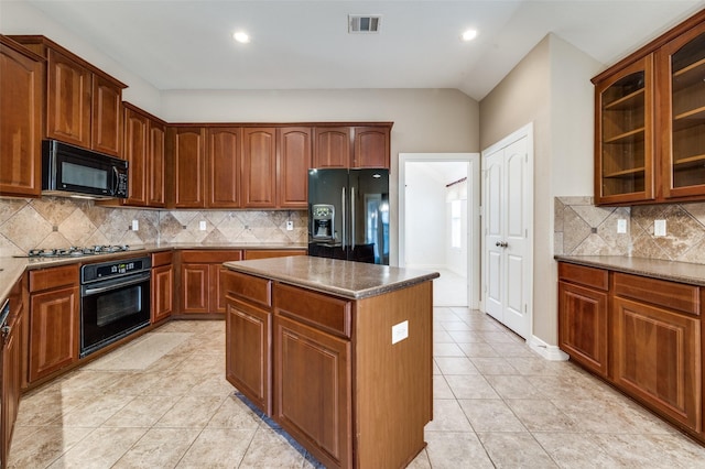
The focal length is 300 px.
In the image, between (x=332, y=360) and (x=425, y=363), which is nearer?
(x=332, y=360)

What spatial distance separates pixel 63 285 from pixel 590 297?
4040 millimetres

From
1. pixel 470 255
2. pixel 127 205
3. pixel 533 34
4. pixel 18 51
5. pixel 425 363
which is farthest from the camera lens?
pixel 470 255

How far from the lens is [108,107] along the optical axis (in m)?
2.96

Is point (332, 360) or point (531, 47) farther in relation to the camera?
point (531, 47)

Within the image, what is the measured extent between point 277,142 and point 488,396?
11.7ft

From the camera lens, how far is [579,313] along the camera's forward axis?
2.41m

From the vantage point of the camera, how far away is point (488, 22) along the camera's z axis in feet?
9.25

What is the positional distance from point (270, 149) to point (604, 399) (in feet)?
13.3

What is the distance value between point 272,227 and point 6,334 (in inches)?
120

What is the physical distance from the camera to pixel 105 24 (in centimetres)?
291

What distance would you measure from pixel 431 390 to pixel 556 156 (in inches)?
90.9

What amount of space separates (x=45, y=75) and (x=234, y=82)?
2.03m

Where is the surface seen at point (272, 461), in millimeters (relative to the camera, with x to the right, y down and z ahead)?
(-403, 1147, 1520)

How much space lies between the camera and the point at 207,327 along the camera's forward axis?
3.58 m

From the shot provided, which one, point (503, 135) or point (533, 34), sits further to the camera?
point (503, 135)

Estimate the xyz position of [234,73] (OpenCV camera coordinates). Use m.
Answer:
(-1.50, -2.05, 3.82)

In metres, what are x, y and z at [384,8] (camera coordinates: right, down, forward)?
(0.29, -1.99, 2.65)

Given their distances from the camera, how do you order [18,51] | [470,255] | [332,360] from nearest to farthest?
[332,360] → [18,51] → [470,255]

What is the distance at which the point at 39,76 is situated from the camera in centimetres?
232

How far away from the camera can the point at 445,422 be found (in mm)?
1839

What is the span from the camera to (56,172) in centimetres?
242

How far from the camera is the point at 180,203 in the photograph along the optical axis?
3.94 metres
